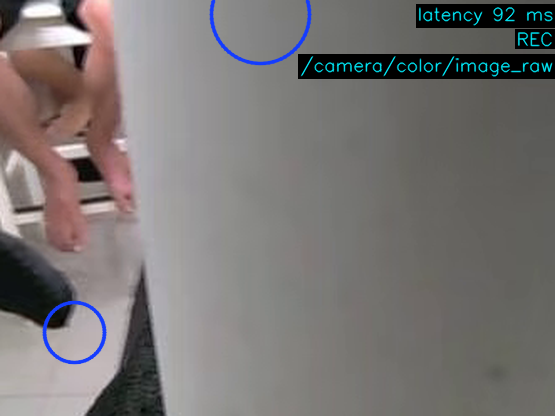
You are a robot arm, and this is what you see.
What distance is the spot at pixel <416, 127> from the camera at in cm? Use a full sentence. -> The spot at pixel <416, 127> sits 4.3 cm from the camera.
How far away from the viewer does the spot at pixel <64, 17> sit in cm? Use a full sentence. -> The spot at pixel <64, 17> lies at roughly 110.1 cm from the camera.
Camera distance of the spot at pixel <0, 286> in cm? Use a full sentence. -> Seen from the camera, the spot at pixel <0, 286> lies at a depth of 24.4 cm.
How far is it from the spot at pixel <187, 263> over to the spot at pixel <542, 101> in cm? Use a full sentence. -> The estimated distance from the spot at pixel <542, 101> to the spot at pixel <187, 263> is 3.0 cm.
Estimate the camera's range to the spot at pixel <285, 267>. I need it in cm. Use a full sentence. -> The camera sees the spot at pixel <285, 267> at a depth of 5.0 cm.
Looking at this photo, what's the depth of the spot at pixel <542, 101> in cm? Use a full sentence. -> The depth at the spot at pixel <542, 101> is 4.1 cm.
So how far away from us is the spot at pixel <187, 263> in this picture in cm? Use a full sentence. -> The estimated depth of the spot at pixel <187, 263> from the camera is 5.6 cm.
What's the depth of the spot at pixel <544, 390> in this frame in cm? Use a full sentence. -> The spot at pixel <544, 390> is at a depth of 4.9 cm.
